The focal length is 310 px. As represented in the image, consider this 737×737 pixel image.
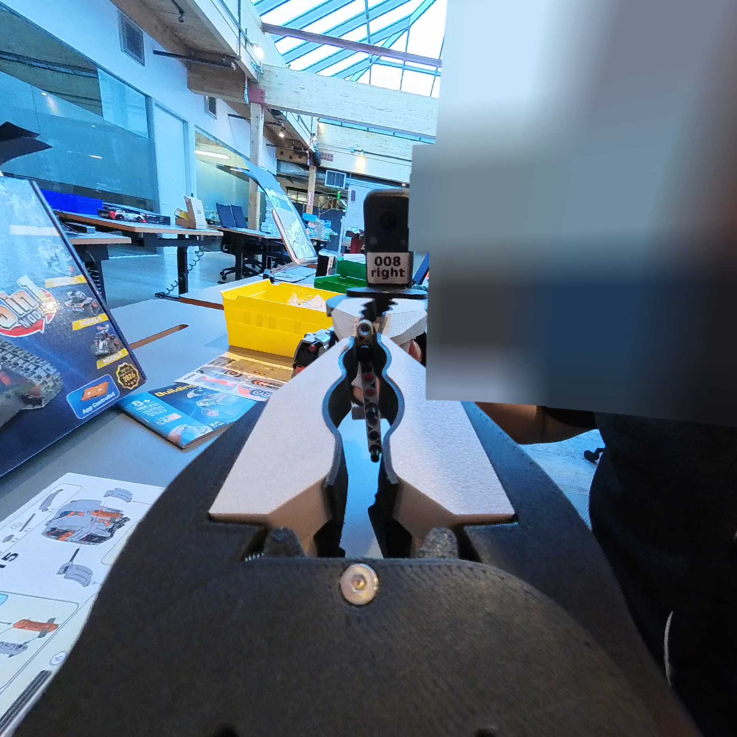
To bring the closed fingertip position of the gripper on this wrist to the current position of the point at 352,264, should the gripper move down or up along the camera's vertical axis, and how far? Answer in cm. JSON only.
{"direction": "up", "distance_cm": 56.8}

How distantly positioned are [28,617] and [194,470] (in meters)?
0.215

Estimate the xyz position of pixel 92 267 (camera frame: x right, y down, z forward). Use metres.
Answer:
(-1.667, -0.608, 1.866)

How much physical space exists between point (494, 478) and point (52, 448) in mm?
399

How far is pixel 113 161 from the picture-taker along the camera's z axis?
14.255 feet

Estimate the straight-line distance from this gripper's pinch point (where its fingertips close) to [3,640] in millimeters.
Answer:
249

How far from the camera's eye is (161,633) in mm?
45

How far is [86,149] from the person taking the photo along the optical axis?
4.022 m

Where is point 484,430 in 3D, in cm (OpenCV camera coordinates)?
(3.2, 1.7, 8.4)

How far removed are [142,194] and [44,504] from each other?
6.310m

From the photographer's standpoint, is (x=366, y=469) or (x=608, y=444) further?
(x=366, y=469)

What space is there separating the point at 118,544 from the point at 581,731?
0.287m

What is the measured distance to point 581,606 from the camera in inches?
2.00

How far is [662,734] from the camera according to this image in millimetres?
39

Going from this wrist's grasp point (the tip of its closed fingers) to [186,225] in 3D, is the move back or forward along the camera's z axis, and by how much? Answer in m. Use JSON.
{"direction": "forward", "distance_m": 2.632}

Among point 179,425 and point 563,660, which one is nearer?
point 563,660

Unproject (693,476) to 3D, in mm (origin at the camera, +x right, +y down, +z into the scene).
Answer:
(209, 70, 199)

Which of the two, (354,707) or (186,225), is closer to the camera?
(354,707)

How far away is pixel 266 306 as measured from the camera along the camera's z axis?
1.793 ft

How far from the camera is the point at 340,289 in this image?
36.69 inches

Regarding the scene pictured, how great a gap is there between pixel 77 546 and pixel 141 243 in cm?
253.6

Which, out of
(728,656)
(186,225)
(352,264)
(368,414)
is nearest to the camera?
(368,414)

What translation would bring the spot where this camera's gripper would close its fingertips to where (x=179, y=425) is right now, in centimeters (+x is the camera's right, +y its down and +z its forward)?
(-21.0, 7.8, 19.3)

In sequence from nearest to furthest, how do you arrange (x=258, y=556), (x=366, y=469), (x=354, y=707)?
1. (x=354, y=707)
2. (x=258, y=556)
3. (x=366, y=469)

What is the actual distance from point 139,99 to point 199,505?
6.849 meters

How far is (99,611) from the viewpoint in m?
0.051

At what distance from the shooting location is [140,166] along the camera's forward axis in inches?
185.98
